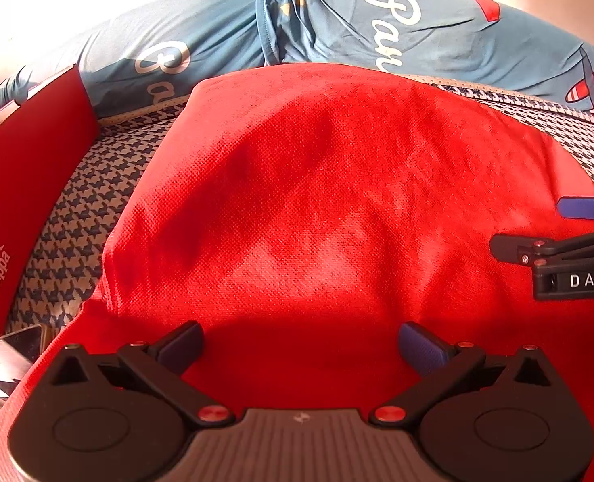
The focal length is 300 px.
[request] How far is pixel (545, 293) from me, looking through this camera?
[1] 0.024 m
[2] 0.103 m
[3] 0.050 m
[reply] 2
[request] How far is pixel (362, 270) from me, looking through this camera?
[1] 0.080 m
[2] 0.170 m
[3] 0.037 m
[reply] 2
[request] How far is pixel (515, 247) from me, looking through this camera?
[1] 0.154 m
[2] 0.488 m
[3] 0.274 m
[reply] 1
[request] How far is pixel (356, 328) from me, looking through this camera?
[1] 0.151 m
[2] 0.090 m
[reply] 1
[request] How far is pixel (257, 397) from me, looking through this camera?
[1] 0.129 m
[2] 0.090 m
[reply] 1
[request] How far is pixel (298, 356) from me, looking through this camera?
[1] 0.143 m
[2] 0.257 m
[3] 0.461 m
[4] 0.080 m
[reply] 1
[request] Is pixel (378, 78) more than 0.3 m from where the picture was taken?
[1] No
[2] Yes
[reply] 1
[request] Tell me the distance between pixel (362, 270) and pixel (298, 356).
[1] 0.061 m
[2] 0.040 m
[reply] 1
